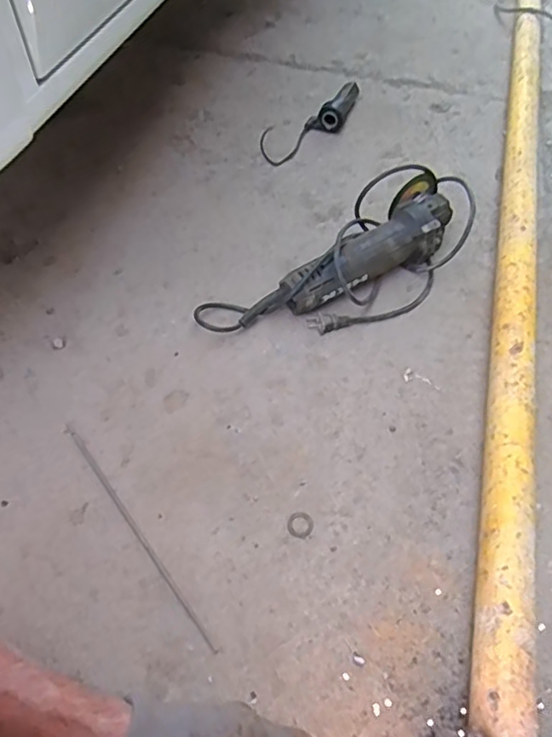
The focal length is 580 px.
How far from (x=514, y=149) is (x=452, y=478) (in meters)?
0.599

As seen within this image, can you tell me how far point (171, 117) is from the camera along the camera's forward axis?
3.560 feet

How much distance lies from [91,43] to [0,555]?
0.551 m

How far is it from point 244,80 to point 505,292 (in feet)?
2.480

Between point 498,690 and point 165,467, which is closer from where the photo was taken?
point 498,690

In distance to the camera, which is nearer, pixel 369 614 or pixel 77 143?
pixel 369 614

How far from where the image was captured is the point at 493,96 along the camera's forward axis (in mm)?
1145

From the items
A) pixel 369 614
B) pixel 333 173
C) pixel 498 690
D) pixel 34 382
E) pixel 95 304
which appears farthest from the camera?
pixel 333 173

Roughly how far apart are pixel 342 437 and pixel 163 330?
0.273 meters

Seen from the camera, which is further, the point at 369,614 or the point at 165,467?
the point at 165,467

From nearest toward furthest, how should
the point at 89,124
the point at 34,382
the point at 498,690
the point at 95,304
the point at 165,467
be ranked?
1. the point at 498,690
2. the point at 165,467
3. the point at 34,382
4. the point at 95,304
5. the point at 89,124

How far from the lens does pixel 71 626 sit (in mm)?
521

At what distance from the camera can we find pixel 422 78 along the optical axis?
1.202 m

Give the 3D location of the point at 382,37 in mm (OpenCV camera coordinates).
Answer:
(239, -746, 1320)

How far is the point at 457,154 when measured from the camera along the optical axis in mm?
1025

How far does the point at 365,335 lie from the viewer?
0.743 meters

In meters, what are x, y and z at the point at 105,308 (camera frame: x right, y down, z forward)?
(-0.227, -0.079, 0.774)

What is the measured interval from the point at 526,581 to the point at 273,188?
69.0 centimetres

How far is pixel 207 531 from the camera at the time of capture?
57.7cm

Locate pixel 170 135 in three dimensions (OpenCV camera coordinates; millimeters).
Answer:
(-188, -417, 1041)

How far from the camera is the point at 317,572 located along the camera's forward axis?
1.805 feet

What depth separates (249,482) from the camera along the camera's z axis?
609 mm

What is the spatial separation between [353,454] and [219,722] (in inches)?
12.59
